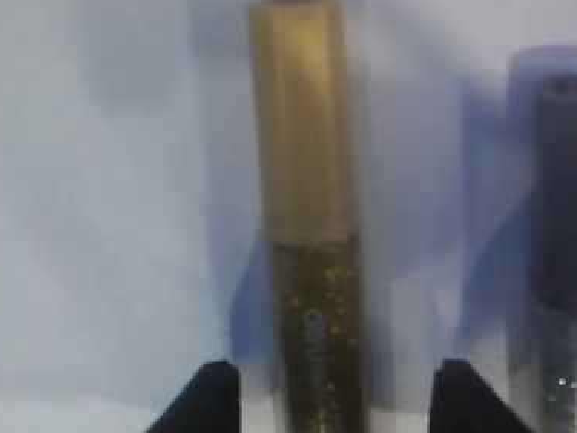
How far from the camera would you say the gold glue stick at 315,332 is? Answer in a sentence. The camera is 11.0 cm from the gold glue stick at 315,332.
Find the distance between the point at 287,89 and the camera. Tell me briefly. Estimated at 9.7 cm.
Check which of the point at 419,384 and the point at 510,11 is farther from the camera. Answer in a sentence. The farther one is the point at 419,384.
The point at 175,249 closer than the point at 281,85? No
Find the distance between the point at 461,247 and the camera. Tell me briefly. Roughly 11.6 cm.
In three-dimensional space, how far apart are the point at 287,89 and the gold glue stick at 315,332? Tell me briefly. About 3.6 cm, straight-line.
please estimate depth for the point at 98,309
Tell me briefly. Depth: 12.2 cm.
